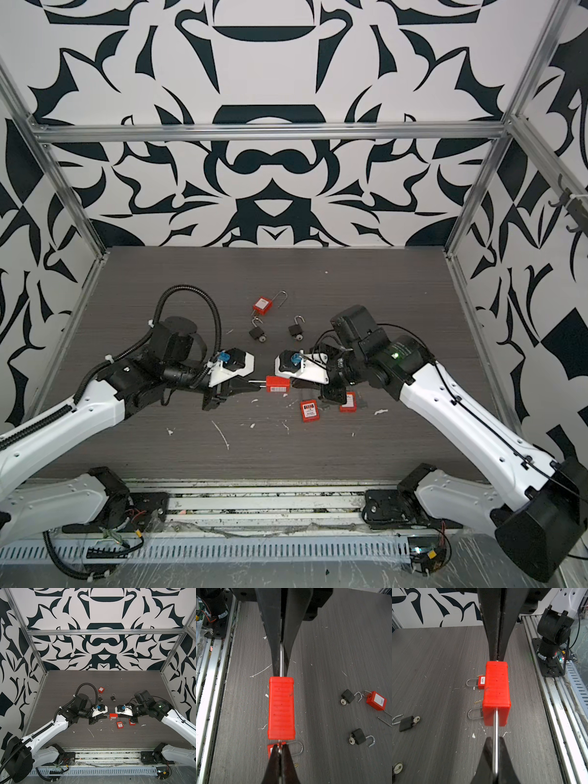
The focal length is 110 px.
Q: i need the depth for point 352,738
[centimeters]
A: 32.8
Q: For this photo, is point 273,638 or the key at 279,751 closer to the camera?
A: key at 279,751
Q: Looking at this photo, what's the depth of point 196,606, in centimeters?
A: 29.4
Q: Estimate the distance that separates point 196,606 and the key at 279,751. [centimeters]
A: 44.0
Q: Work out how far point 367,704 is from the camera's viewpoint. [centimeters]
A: 38.3
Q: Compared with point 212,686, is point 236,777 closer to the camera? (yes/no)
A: Yes.
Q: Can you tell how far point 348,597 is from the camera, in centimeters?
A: 54.5
